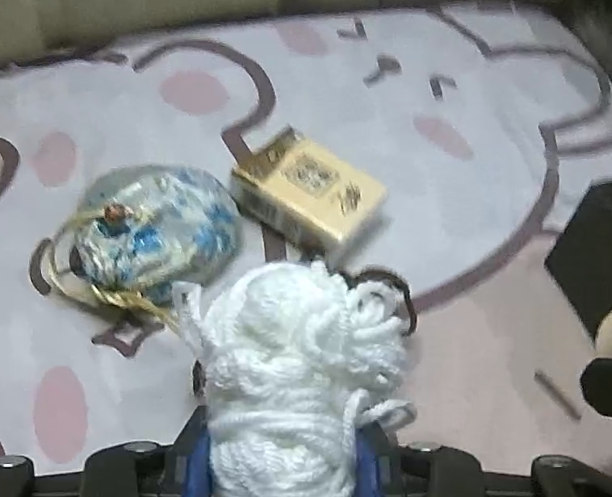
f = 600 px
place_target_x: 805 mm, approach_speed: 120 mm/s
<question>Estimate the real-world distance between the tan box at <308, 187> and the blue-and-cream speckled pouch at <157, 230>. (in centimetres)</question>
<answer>8.7</answer>
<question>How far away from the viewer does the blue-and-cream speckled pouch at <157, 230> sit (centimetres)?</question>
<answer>29.6</answer>
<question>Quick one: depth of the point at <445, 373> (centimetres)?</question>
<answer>30.3</answer>
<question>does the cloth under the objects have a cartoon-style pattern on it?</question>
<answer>Yes, the cloth has a cartoon-style pattern.</answer>
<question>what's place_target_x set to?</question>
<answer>805 mm</answer>
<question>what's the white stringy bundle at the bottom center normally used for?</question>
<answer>knitting or crochet</answer>
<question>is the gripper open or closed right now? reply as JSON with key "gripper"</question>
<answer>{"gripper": "closed"}</answer>
